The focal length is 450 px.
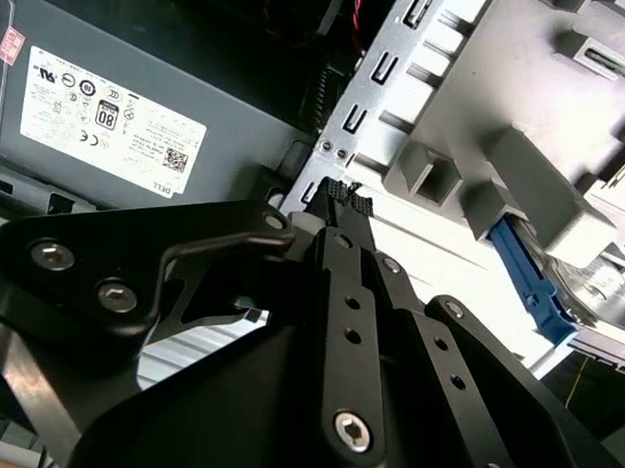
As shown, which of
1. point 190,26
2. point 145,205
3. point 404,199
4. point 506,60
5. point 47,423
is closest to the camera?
point 47,423

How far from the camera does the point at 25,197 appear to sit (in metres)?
0.21

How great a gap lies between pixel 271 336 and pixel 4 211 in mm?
197

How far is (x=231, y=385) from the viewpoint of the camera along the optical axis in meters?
0.07

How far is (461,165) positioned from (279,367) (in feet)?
1.05

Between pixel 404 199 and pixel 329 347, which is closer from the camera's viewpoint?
pixel 329 347

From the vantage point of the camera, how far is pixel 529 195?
283mm

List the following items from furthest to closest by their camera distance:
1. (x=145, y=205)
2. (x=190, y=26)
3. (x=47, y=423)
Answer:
(x=190, y=26) → (x=145, y=205) → (x=47, y=423)

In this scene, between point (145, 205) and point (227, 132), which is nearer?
point (227, 132)

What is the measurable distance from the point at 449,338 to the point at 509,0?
287 millimetres

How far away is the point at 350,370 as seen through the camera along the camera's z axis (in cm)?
7.5

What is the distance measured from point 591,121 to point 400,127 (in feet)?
0.47

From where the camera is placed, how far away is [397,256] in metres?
0.42

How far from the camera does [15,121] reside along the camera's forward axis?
20.3cm

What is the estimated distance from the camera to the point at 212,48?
0.23m

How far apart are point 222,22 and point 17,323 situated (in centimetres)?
25.8

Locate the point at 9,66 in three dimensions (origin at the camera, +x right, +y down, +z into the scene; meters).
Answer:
(-0.128, -0.071, 0.190)

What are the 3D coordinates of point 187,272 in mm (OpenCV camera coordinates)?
(-26, 8, 93)

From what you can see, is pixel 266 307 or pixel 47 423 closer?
pixel 47 423

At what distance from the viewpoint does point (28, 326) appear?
6.8 centimetres

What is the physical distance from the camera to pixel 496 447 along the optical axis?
0.234 feet

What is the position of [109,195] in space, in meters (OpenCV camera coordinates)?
(-0.099, -0.019, 0.220)

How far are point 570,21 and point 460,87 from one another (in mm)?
80
